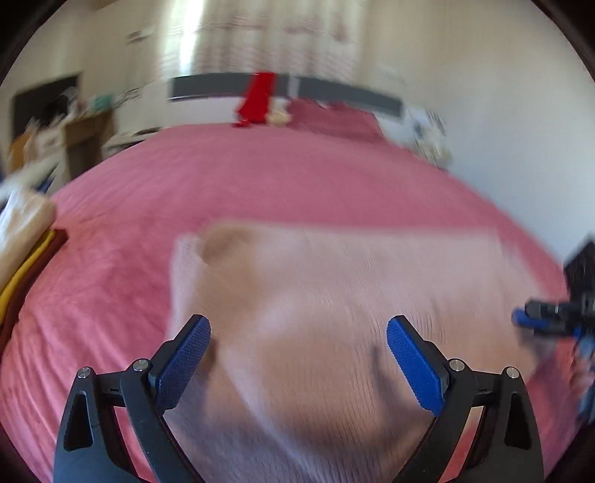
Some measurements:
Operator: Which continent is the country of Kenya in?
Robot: Africa
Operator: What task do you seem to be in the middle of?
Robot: I seem to be spreading out or folding a beige cloth on a bed.
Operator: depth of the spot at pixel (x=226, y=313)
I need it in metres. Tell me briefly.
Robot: That's 0.15 m.
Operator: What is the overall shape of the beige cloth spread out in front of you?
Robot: Roughly rectangular
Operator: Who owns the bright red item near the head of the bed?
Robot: I can't tell who owns it from the photo.
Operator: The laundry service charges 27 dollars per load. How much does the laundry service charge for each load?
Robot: The laundry service charges 27 dollars per load.
